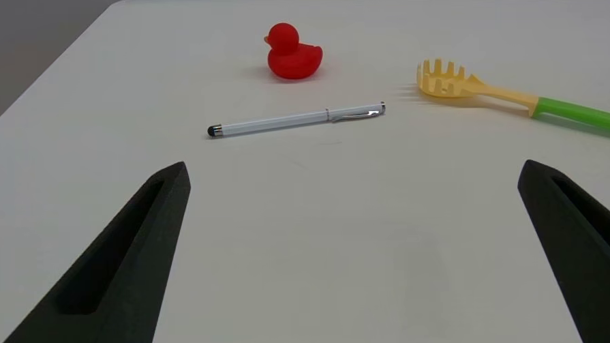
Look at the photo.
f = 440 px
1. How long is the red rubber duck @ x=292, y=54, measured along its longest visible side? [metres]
0.052 metres
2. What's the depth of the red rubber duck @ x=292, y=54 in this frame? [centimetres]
39.1 centimetres
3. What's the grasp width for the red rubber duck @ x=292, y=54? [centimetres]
3.7 centimetres
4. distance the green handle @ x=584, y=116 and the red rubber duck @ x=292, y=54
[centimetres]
24.2 centimetres
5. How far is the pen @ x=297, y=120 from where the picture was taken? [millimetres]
343 millimetres
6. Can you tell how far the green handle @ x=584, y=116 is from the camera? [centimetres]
32.6 centimetres
